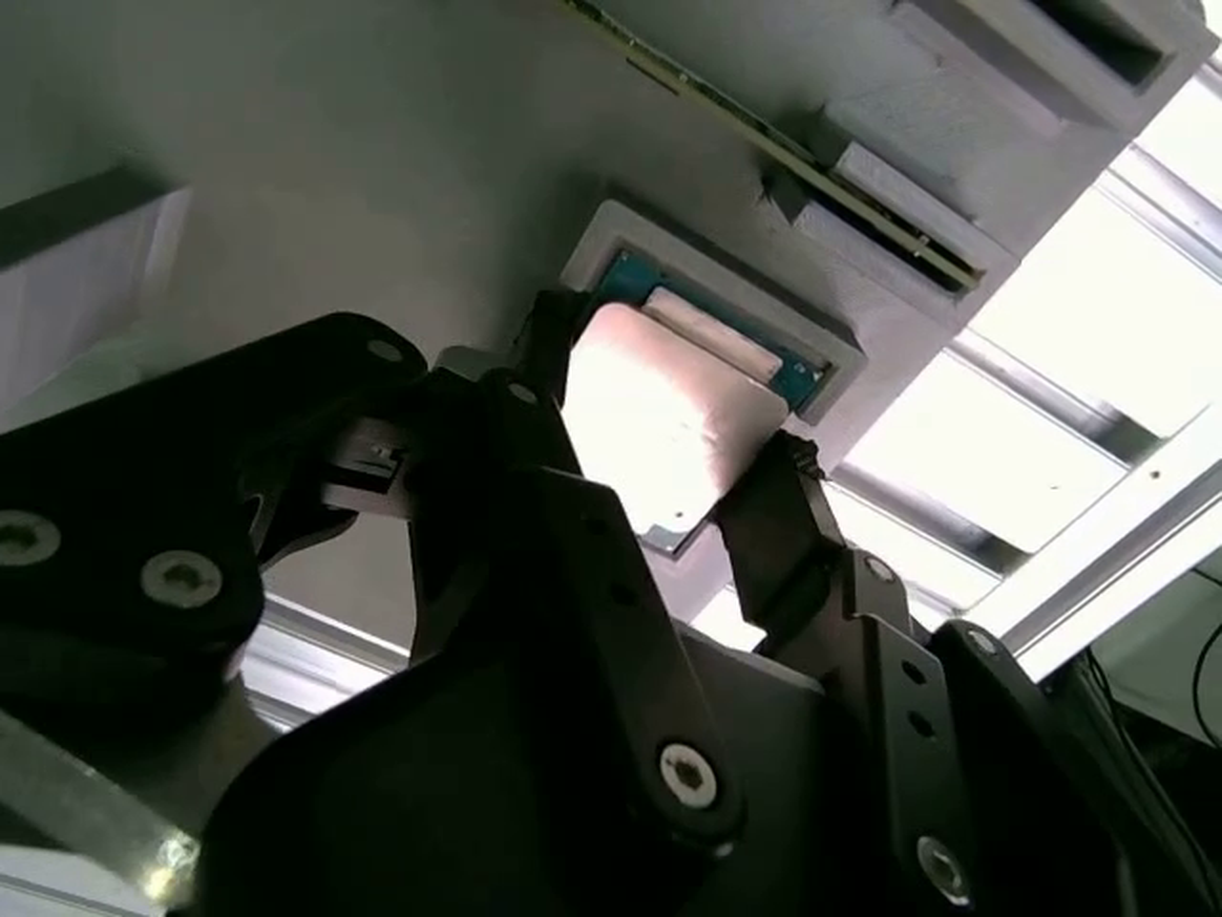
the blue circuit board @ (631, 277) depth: 13.5 centimeters
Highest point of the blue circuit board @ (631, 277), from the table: 1.7 centimeters
